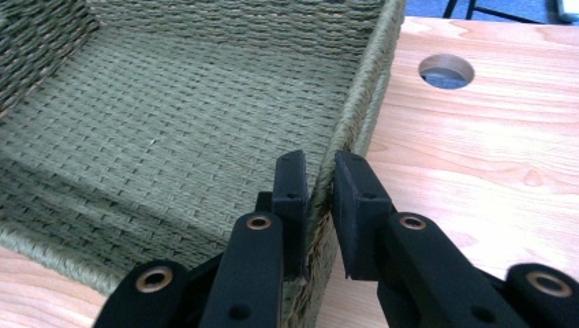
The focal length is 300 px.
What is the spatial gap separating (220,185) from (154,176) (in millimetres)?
57

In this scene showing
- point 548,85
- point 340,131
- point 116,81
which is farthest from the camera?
point 116,81

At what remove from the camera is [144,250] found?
20.2 cm

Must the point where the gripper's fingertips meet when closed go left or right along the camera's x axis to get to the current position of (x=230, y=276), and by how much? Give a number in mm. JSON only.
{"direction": "left", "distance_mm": 20}

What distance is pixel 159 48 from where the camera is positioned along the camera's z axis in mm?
334

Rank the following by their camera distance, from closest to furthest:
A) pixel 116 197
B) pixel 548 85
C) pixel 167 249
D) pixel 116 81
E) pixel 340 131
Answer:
pixel 340 131 < pixel 167 249 < pixel 116 197 < pixel 548 85 < pixel 116 81

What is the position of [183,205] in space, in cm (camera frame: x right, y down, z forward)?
(-8.2, 3.3, 23.0)

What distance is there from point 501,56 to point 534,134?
9.9 centimetres

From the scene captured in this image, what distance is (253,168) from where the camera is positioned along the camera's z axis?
0.798ft

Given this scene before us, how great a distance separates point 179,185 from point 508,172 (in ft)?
0.827

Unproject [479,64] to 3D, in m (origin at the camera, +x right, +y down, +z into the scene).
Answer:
(0.185, -0.096, 0.285)

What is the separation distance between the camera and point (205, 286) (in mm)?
64

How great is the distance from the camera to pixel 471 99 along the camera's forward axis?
26.3 centimetres

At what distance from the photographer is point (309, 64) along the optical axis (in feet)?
0.955

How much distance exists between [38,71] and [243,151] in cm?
25.7

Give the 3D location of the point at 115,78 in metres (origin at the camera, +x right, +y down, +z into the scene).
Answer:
(-0.187, -0.091, 0.317)

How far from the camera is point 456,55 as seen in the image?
0.296m

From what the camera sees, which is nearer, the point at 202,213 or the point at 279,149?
the point at 202,213

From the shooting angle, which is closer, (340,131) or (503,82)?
(340,131)

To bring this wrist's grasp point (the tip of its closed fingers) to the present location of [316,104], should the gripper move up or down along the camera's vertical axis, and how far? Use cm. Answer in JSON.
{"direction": "up", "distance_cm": 6.0}

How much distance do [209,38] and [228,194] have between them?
18.8 centimetres

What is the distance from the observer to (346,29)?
0.260 meters

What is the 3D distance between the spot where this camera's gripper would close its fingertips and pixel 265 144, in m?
0.147

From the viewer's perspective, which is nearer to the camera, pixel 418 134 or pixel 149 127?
pixel 418 134

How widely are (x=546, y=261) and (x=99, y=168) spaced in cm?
33.6

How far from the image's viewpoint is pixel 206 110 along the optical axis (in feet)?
0.910

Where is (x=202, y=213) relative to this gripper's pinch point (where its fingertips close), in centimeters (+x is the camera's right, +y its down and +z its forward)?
(-7.4, 3.2, 11.4)
